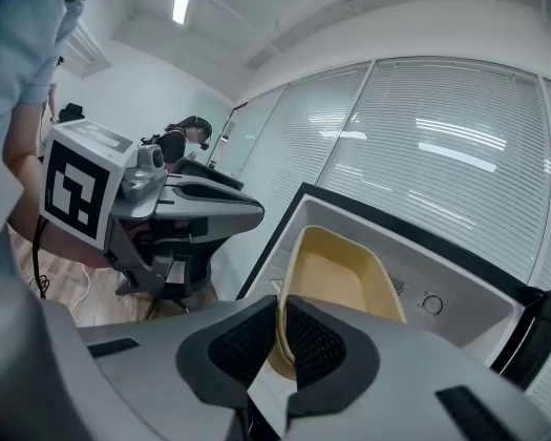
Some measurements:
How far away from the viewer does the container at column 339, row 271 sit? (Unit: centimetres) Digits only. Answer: 18.0
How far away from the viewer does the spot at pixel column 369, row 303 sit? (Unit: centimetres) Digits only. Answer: 14.5
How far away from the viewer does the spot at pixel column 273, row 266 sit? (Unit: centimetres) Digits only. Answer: 33.6
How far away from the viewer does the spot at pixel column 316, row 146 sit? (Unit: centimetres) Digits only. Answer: 103.3
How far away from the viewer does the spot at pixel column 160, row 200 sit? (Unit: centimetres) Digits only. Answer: 11.4
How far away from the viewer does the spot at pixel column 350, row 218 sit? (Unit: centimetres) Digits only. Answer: 23.6
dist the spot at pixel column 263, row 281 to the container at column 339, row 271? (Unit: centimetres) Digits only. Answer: 20.2
